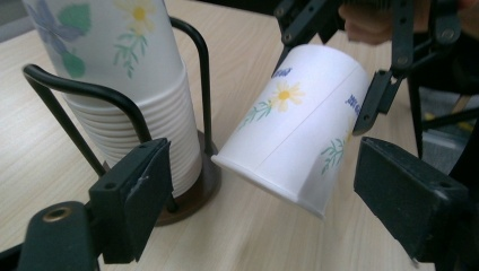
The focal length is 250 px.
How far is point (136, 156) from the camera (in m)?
0.078
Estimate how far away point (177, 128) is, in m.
0.160
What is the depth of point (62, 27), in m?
0.101
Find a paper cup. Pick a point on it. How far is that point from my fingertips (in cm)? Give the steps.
Where the fingertips would meet: pixel (260, 151), depth ≈ 11.4 cm
Paper cup: pixel (284, 148), depth ≈ 11.0 cm
Forward = object depth - fingertip depth = 11.0 - 11.4 = -0.4 cm
Right of the fingertips ≈ 1.0 cm
Down from the fingertips ≈ -0.2 cm
Distance = √(forward² + right² + down²) = √((-0.4)² + 1.0² + (-0.2)²) = 1.1 cm
